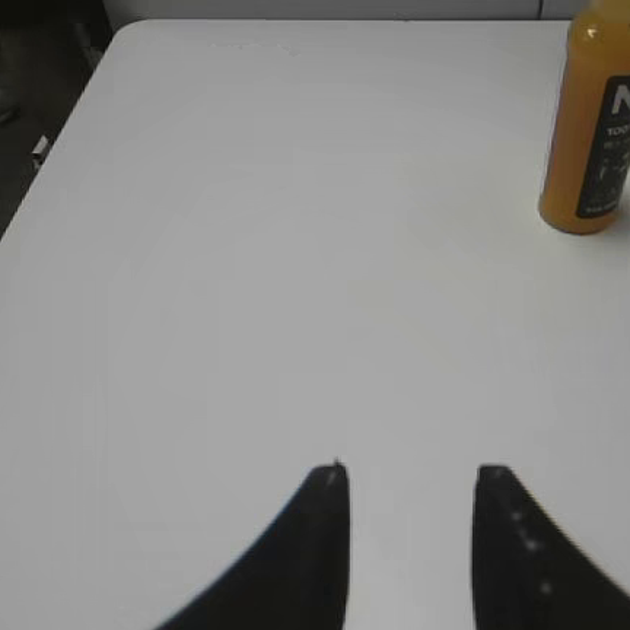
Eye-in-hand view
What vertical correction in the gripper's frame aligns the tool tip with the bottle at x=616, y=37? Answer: 3in up
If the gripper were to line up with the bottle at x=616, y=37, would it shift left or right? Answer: right
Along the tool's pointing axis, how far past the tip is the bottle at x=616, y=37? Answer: 10in
